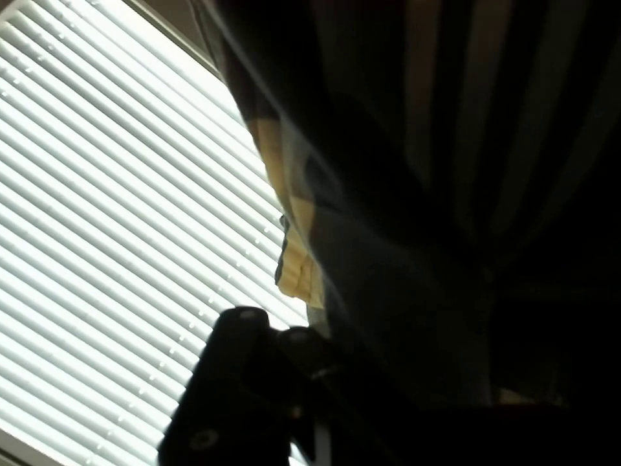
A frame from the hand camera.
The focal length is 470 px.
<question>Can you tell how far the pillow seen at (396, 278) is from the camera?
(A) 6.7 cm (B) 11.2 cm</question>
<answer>(B)</answer>
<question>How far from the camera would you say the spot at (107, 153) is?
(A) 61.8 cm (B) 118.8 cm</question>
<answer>(B)</answer>
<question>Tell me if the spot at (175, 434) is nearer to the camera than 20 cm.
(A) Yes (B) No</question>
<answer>(A)</answer>
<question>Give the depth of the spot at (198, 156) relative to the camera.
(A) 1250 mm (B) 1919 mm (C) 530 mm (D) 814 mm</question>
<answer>(A)</answer>
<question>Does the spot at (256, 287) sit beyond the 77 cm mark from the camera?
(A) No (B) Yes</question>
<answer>(B)</answer>
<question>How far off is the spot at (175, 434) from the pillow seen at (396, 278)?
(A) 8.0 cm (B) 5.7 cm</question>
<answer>(B)</answer>
